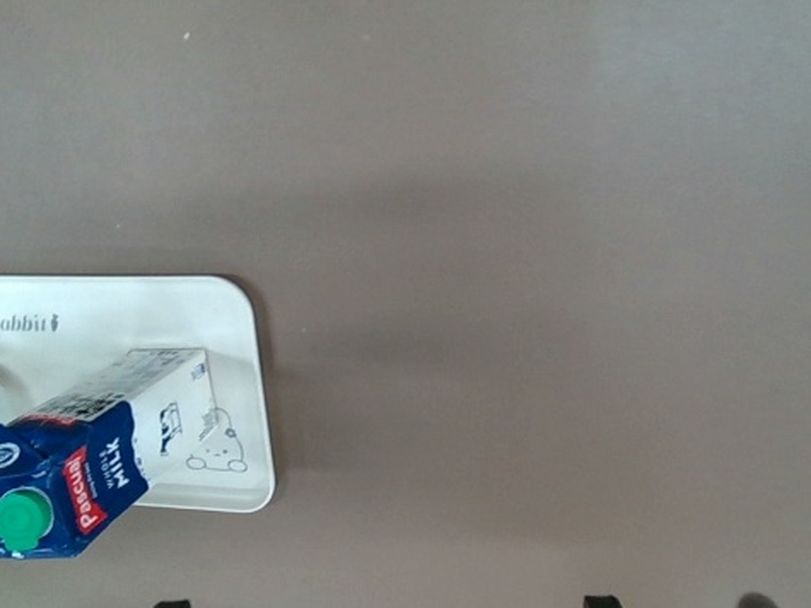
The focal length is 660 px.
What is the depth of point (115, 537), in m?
0.659
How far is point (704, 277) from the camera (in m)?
0.472
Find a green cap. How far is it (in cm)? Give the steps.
Position in the image: (24, 511)
Endpoints: (2, 538), (45, 495)
Size in pixels = √((45 - 2)² + (538 - 495)²) = 61 px
Physical size ≈ 3.6 cm
Distance = focal length × physical size / size in pixels = 660 × 3.6 / 61 = 39.0 cm
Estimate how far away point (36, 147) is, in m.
0.527
